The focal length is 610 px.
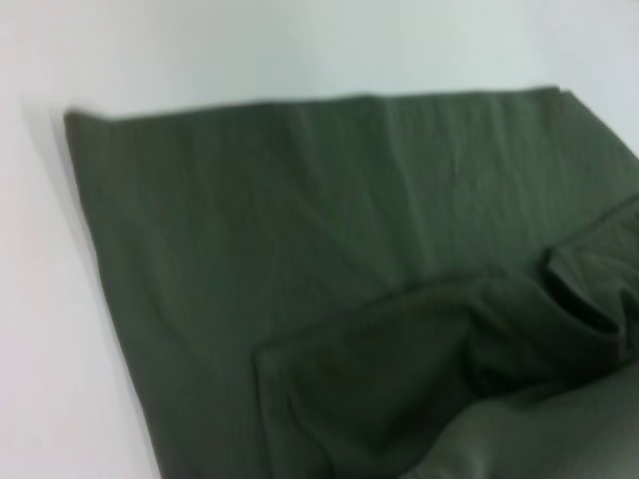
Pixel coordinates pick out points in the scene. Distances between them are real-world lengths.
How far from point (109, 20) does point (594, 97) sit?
1.429 ft

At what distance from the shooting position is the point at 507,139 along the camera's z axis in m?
0.466

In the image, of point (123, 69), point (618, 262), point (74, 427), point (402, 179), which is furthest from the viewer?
point (618, 262)

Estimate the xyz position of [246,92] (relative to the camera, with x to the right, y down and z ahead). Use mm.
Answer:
(-38, -86, 344)

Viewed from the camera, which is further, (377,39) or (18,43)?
(377,39)

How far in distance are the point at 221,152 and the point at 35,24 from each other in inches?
4.11

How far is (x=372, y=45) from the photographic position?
41.2cm

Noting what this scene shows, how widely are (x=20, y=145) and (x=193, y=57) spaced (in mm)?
104

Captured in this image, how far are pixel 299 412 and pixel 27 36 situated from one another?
221 millimetres

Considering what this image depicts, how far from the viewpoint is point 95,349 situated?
0.267m

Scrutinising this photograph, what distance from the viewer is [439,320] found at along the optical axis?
0.367 m

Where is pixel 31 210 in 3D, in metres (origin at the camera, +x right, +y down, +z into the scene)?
(-0.123, -0.015, 0.268)

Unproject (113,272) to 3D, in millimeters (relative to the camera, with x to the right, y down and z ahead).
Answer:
(-91, 13, 279)

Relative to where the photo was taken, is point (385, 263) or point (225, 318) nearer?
point (225, 318)

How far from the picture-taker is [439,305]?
1.217 feet

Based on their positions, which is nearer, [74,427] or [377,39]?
[74,427]

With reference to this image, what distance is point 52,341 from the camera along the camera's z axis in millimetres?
259

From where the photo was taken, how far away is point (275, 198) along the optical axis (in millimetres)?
335

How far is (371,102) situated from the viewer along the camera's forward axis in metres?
0.397

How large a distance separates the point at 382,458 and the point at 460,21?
33.2cm

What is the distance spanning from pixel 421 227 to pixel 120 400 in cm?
21.2

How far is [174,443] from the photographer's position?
27.3cm

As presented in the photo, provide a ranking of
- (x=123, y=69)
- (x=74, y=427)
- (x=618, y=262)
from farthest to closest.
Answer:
(x=618, y=262) > (x=123, y=69) > (x=74, y=427)
